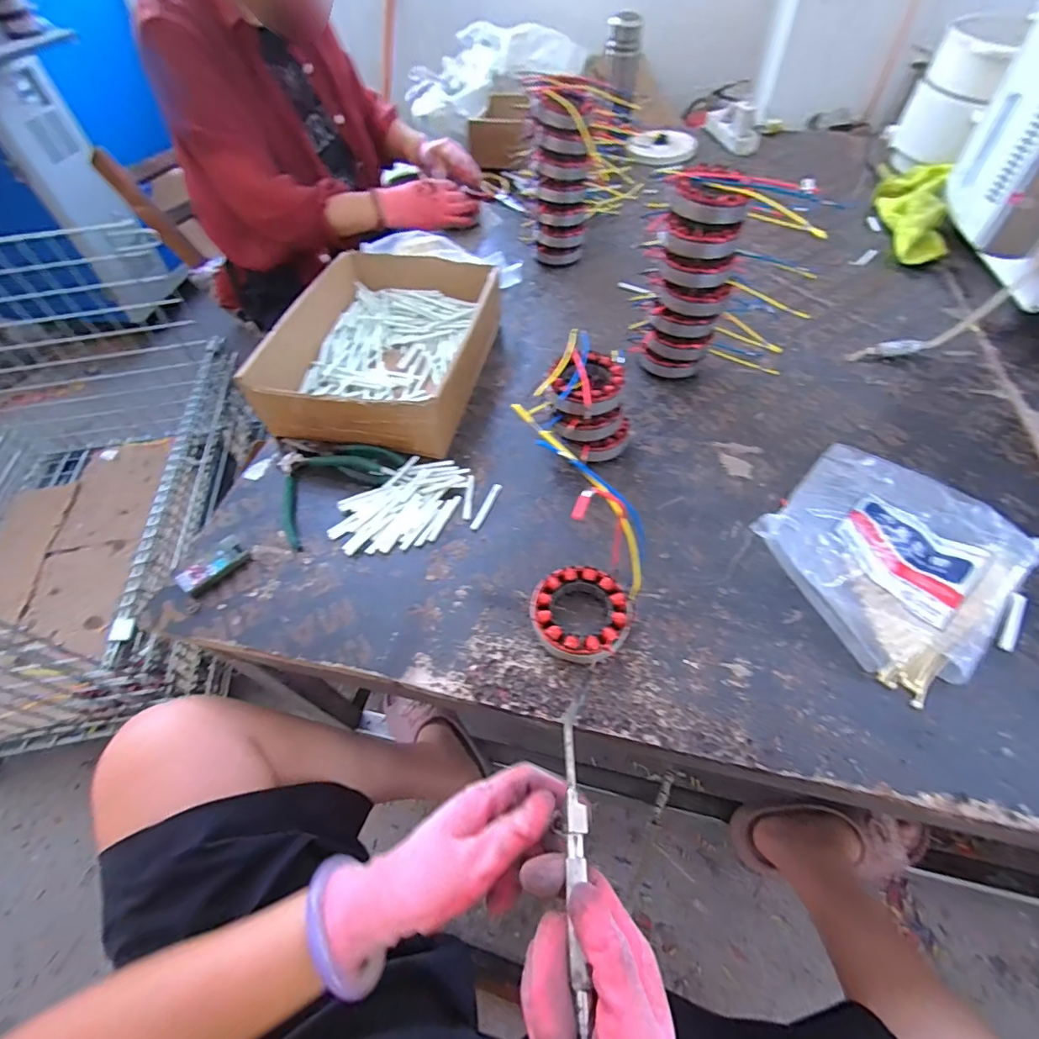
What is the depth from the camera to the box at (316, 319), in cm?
65.1
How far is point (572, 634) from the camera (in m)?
0.427
